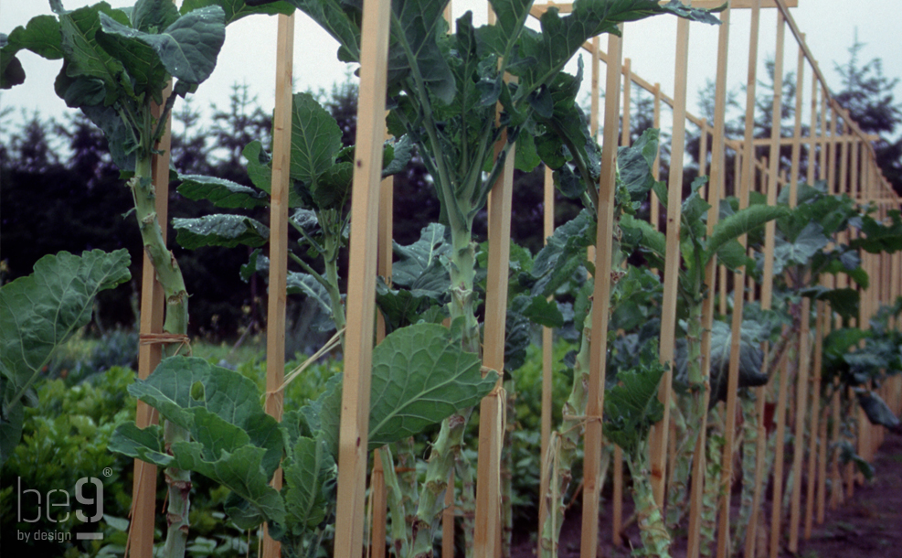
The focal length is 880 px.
Query: Depth of the broad green leaf near x=410, y=385 from the viewer (cm)?
Result: It's roughly 151 centimetres from the lens.
Query: How long would a straight line from the wooden stake near x=671, y=264 to the thick green stem near x=461, y=419 be (cm)?
Result: They're about 86 centimetres apart.
Query: How far back from the lens is the wooden stake near x=671, y=264 (cm)?
Result: About 230 centimetres.
Query: Range to the thick green stem near x=461, y=419 (cm)?
Result: I'd estimate 171 centimetres.
Query: I want to know how far the broad green leaf near x=410, y=385 is from the spot at pixel x=24, y=299. Answer in cm.
Result: Somewhere around 80 centimetres.
Query: Let me check the distance from the spot at pixel x=128, y=115 to the spot at pixel x=593, y=389. Answer in cm.
Result: 118 centimetres or so.
Query: Looking at this photo, what's the depth of the spot at pixel x=128, y=115 (cm)?
Result: It's roughly 167 centimetres from the lens.
Query: How do the spot at pixel x=593, y=389 and the spot at pixel x=24, y=299 compare, which is closer to the camera?
Result: It's the spot at pixel x=24, y=299.
